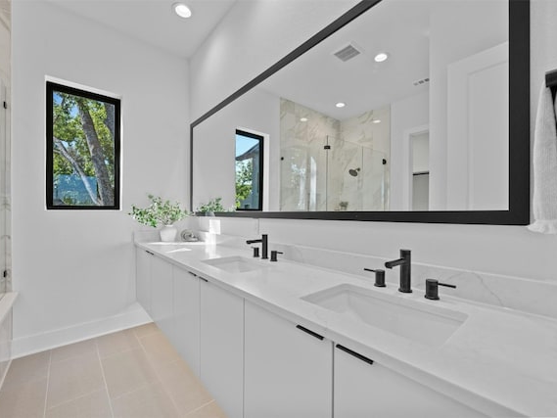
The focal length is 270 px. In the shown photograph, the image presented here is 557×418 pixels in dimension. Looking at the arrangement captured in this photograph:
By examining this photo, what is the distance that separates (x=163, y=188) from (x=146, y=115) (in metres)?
0.73

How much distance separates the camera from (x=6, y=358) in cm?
191

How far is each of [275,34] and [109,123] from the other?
1.83m

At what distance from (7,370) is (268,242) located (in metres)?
2.02

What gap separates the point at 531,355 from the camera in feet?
1.79

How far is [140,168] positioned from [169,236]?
2.34 feet

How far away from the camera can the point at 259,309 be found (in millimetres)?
918

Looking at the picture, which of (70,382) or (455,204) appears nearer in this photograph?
(455,204)

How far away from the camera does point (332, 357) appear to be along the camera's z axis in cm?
66

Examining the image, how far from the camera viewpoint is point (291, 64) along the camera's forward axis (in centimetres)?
159

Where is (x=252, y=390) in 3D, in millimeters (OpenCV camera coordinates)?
(-92, 643, 946)

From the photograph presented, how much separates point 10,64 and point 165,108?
111cm

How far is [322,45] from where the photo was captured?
4.55 feet

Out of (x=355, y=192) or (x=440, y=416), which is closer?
(x=440, y=416)

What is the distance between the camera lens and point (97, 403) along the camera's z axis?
1559 millimetres

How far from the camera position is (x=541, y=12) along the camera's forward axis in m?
0.74

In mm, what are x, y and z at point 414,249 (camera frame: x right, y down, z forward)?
(540, 159, 1034)

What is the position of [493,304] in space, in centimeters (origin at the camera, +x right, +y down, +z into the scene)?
(67, 30, 81)

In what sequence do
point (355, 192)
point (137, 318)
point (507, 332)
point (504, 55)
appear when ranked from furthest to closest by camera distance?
point (137, 318), point (355, 192), point (504, 55), point (507, 332)

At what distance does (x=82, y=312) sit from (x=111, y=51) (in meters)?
2.33

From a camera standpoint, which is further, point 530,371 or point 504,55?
point 504,55

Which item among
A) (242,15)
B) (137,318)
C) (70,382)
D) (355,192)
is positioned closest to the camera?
(355,192)

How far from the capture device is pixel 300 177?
1.58 meters
